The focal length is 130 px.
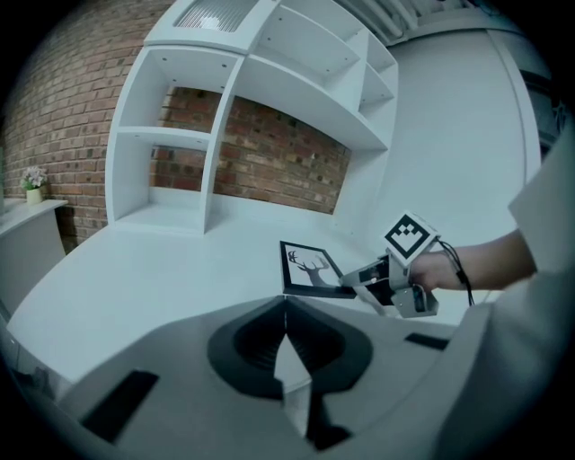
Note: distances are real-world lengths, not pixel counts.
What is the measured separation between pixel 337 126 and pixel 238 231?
0.61 metres

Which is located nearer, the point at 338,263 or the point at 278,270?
the point at 278,270

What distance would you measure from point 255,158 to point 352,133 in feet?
1.57

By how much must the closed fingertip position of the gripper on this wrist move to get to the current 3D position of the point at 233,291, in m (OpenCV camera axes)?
(-0.093, 0.046, 0.088)

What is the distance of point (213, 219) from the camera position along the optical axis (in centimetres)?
45.4

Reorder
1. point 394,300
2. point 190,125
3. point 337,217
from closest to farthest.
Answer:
1. point 394,300
2. point 190,125
3. point 337,217

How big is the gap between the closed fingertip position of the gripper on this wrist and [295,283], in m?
0.13

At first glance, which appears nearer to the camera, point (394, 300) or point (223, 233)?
point (394, 300)

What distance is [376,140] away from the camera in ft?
1.62

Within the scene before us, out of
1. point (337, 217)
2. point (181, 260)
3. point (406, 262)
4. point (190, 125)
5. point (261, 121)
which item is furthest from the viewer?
point (337, 217)

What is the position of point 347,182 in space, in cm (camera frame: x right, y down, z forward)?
(37.1, -28.7, 76.0)

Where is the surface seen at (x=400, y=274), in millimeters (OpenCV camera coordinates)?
(166, 65, 158)

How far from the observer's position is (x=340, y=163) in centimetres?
82.3

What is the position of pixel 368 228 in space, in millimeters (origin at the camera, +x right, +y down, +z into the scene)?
(420, -6, 628)

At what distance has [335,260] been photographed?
401mm

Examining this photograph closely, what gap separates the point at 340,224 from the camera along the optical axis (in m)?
0.80

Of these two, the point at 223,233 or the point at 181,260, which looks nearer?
the point at 181,260

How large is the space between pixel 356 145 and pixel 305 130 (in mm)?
288

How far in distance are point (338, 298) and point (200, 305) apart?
0.779ft

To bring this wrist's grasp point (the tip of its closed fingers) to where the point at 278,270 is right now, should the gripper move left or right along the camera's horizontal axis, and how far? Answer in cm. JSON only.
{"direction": "left", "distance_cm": 2.5}

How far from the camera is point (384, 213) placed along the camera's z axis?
56.4 centimetres

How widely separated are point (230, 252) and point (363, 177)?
2.435ft

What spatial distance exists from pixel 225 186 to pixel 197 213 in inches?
8.40

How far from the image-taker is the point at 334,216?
84.0cm

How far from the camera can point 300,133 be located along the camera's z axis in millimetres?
637

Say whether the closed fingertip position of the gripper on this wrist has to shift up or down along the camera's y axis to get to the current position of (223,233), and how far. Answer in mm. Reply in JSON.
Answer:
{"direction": "up", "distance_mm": 44}

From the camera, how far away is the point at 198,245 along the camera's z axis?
0.28 m
